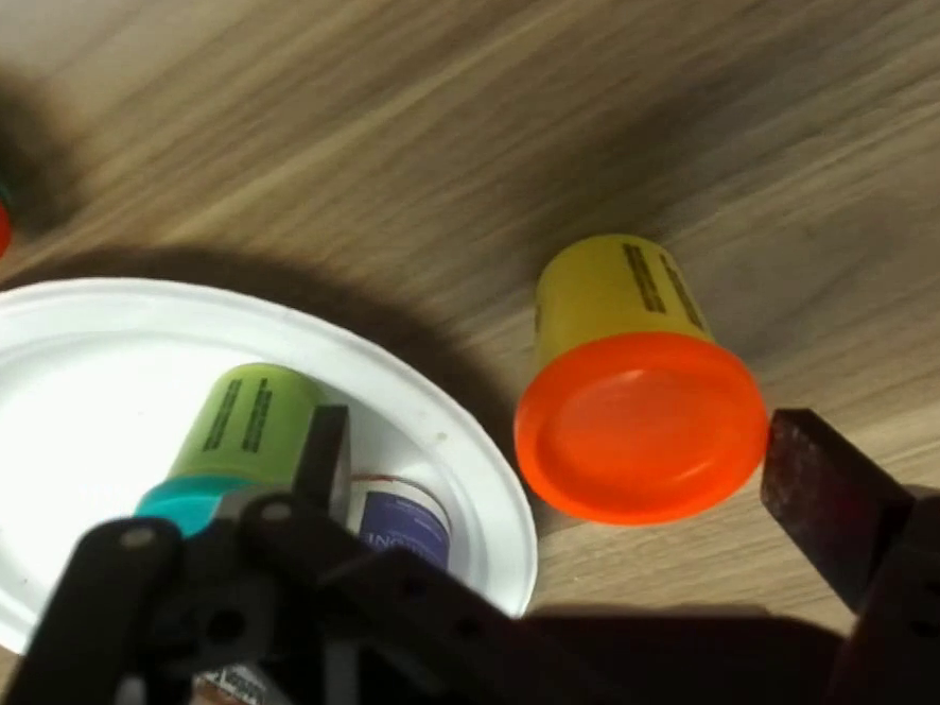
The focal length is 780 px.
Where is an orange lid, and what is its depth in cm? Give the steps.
Pixel: (638, 429)
Edges: (516, 434), (766, 421)
Apparent size = √((766 − 516)² + (434 − 421)²) = 250 px
Physical size ≈ 5.0 cm
Distance = focal length × physical size / apparent size = 780 × 5.0 / 250 = 15.6 cm
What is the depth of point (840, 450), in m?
0.135
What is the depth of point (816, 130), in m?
0.173
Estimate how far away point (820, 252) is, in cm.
19.3
